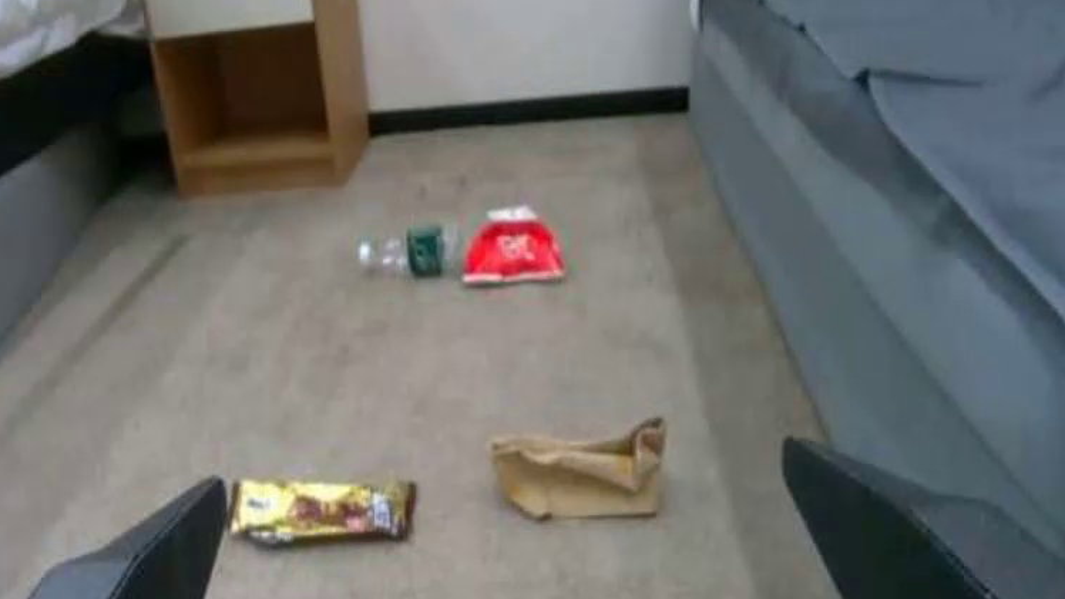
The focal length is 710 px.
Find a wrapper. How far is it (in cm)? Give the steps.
Pixel: (323, 508)
Opposite edges: (322, 483), (322, 541)
Span in the image = 541 − 483 = 58 px
Real span ≈ 6.1 cm
Depth = focal length × real span / span in the image = 710 × 6.1 / 58 = 74.7 cm
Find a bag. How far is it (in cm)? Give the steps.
Pixel: (581, 473)
Opposite edges: (499, 486), (660, 465)
Span in the image = √((660 − 499)² + (486 − 465)²) = 162 px
Real span ≈ 16.8 cm
Depth = focal length × real span / span in the image = 710 × 16.8 / 162 = 73.6 cm
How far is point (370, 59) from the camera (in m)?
1.801
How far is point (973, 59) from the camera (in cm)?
63.5
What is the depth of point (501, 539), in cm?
73.0
